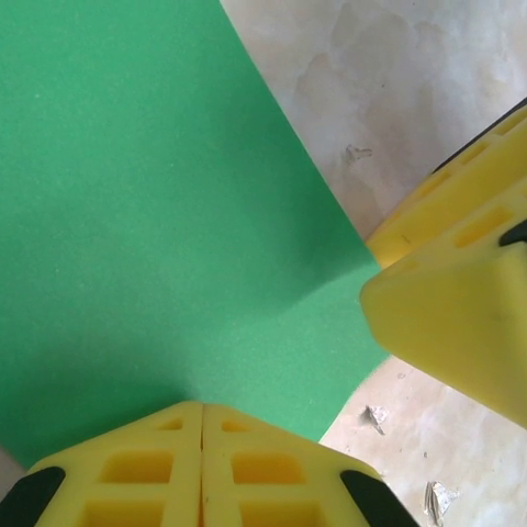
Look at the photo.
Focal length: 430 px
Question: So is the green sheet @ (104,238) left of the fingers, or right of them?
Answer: Left, that's it.

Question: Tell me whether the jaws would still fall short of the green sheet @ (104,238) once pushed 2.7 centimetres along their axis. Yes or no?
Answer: No.

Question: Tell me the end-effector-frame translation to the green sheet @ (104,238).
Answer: Move 2.0 centimetres left, 3.8 centimetres up and 1.4 centimetres forward.

